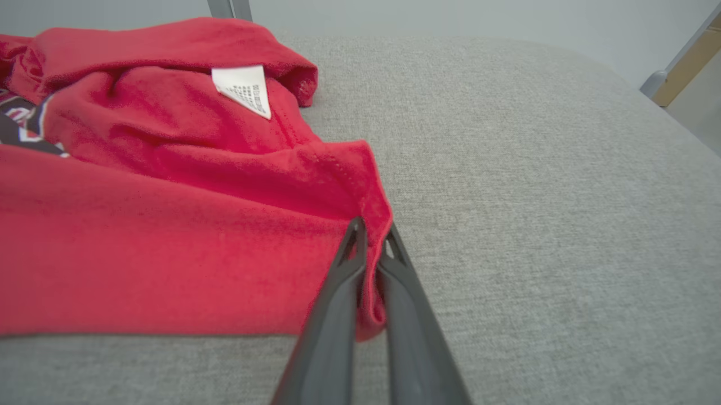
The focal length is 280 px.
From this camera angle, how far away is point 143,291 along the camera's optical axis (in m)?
0.098

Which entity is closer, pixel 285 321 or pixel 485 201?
pixel 285 321

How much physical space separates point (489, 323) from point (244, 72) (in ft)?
0.543

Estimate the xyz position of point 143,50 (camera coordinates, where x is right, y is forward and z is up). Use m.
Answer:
(-0.116, 0.144, 0.081)

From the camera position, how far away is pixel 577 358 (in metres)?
0.102

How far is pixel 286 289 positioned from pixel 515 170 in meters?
0.140

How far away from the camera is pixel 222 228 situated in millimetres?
111

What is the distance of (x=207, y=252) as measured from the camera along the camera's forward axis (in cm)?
10.7

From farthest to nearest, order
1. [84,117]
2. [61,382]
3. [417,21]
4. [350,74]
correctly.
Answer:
[417,21]
[350,74]
[84,117]
[61,382]

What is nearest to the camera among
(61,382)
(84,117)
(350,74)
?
(61,382)

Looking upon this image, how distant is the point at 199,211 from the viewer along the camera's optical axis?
0.111 meters

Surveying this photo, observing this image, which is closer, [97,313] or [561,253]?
[97,313]

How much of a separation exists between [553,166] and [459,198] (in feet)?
0.241

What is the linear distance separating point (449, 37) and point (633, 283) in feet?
0.912

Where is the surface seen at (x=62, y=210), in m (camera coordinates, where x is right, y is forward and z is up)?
(-0.118, 0.105, -0.004)

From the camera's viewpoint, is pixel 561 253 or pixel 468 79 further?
pixel 468 79

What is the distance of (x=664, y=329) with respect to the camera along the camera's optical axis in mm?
111

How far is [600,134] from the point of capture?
0.645 ft

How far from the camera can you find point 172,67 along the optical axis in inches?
5.55

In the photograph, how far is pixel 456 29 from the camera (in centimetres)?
56.1

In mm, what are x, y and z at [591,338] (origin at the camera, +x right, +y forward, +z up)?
(91, 106, -54)

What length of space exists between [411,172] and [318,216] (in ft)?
0.198

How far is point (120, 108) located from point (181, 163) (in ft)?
0.152
